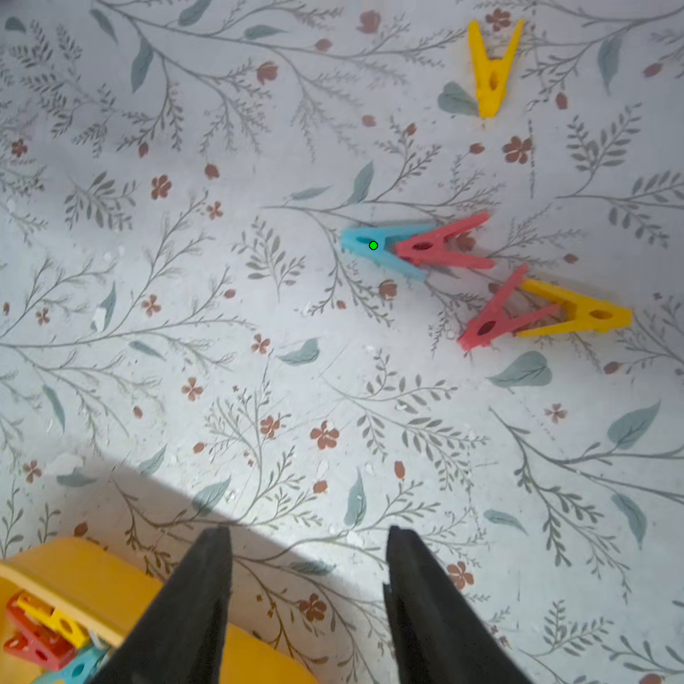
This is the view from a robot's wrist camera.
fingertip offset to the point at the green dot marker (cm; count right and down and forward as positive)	[3.9, -3.0, 16.8]
